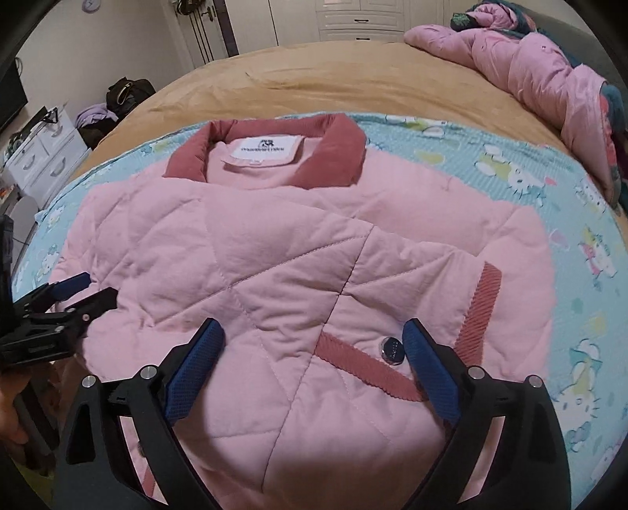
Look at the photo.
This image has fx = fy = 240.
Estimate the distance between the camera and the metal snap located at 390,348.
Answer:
approx. 9.2 centimeters
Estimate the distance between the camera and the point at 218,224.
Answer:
approx. 12.3 centimeters
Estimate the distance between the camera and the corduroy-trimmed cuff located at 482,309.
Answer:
approx. 8.6 centimeters
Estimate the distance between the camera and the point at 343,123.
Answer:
approx. 23.4 centimeters
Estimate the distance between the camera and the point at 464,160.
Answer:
approx. 24.2 centimeters
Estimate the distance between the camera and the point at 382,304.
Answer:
approx. 9.9 centimeters
